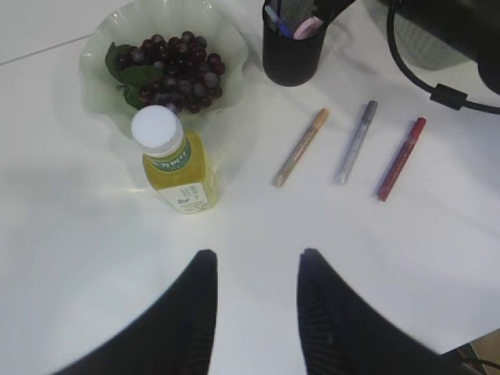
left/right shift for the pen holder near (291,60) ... Right: 2 inches.
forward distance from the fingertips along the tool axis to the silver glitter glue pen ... 15 inches.
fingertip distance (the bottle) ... 10 inches.
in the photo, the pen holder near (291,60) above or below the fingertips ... Above.
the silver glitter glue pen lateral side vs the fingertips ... Right.
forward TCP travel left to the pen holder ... 16 inches.
